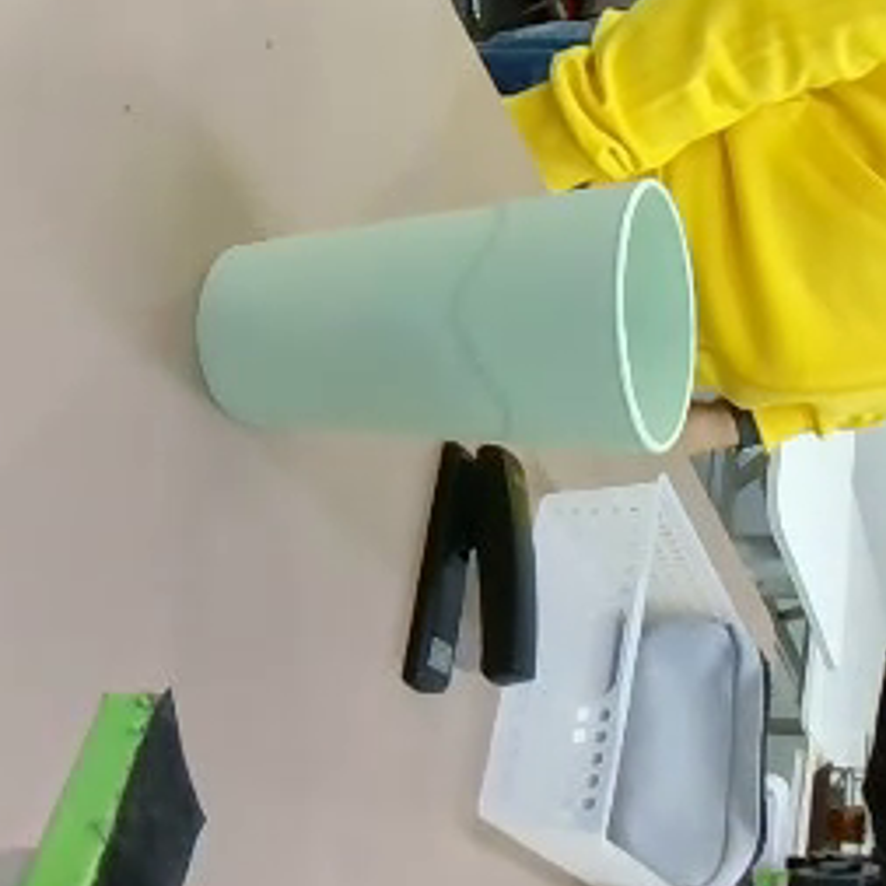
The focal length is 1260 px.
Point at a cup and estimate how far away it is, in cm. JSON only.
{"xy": [530, 320], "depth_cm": 37.7}
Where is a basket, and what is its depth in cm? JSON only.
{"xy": [625, 562], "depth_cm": 68.0}
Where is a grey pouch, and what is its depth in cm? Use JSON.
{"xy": [695, 740], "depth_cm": 76.9}
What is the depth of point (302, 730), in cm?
49.4
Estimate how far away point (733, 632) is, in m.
0.850
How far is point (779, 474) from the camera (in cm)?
147.8
